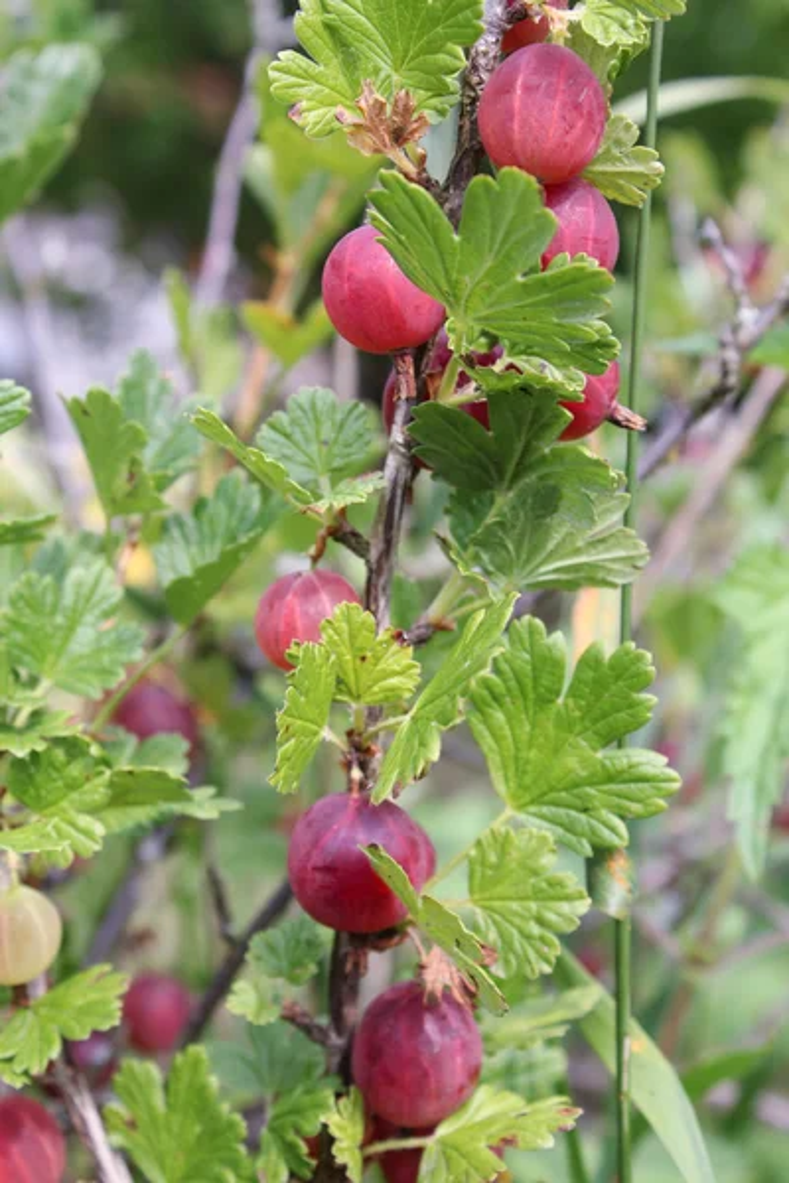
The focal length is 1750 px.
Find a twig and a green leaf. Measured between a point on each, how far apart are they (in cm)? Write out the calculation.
Twig: pixel (235, 963), depth ~ 29.0 cm
Green leaf: pixel (500, 269), depth ~ 19.4 cm
Difference in the image plane ~ 10.5 cm
Depth difference = 29.0 - 19.4 = 9.6 cm
Total distance = sqrt(difference in the image plane**2 + depth difference**2) = sqrt(10.5**2 + 9.6**2) = 14.2 cm
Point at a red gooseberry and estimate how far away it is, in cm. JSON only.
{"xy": [417, 1055], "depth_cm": 21.8}
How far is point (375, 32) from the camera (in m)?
0.204
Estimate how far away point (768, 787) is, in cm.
32.8
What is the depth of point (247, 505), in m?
0.257
